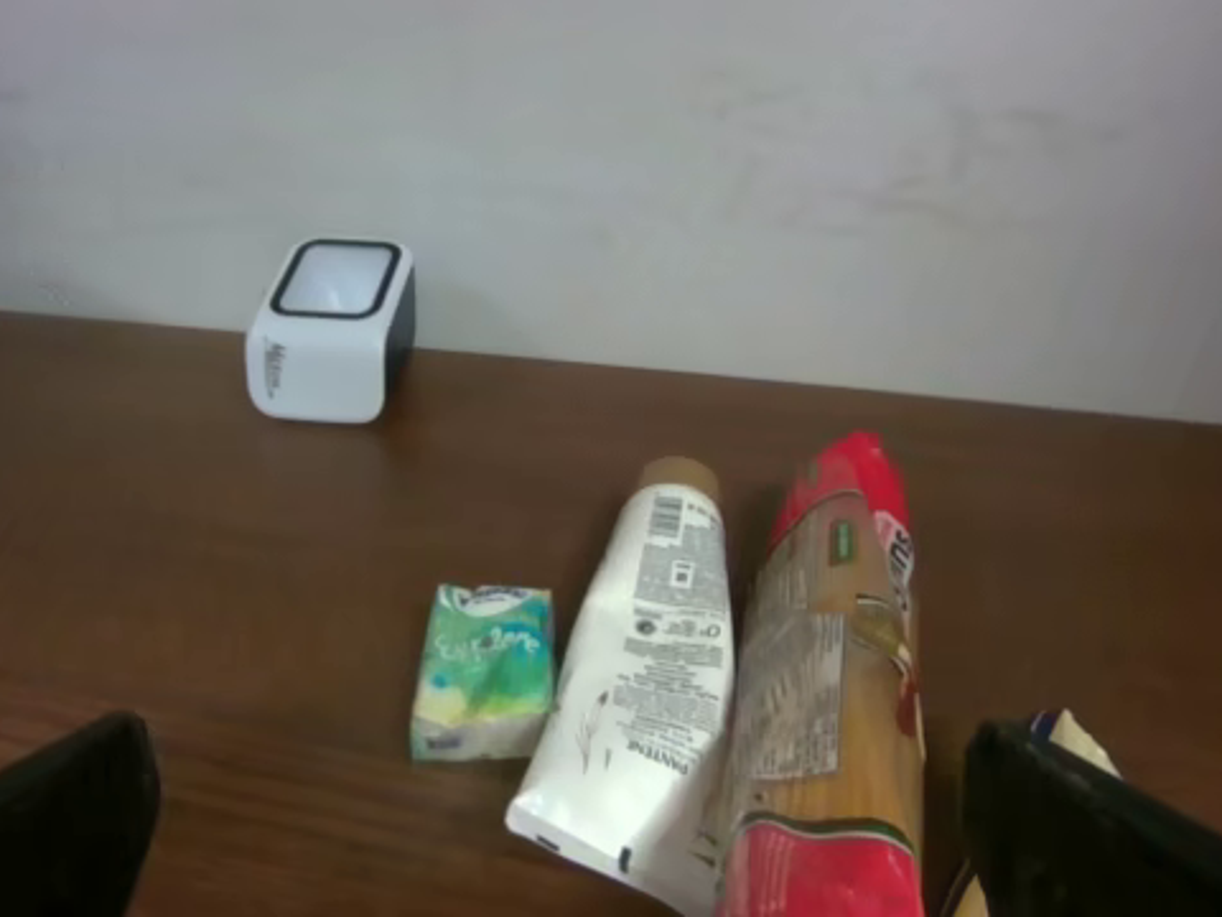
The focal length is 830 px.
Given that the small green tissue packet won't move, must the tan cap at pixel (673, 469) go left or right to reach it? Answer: left
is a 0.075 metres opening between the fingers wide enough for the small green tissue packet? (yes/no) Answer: yes
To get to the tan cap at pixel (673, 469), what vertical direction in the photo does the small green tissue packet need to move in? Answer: up
